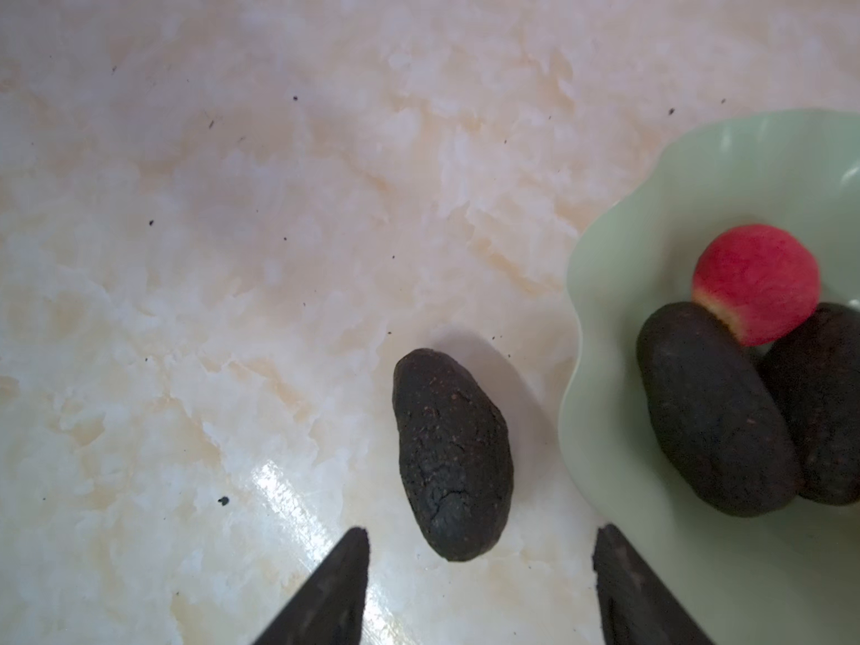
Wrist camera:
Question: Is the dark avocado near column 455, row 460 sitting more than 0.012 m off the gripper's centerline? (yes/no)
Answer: Yes.

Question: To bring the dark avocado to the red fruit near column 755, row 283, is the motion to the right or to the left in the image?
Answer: Right.

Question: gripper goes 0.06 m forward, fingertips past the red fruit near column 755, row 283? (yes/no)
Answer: No.

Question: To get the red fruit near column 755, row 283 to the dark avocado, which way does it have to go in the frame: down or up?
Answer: Down.

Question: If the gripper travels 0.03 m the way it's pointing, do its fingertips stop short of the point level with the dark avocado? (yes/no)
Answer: Yes.

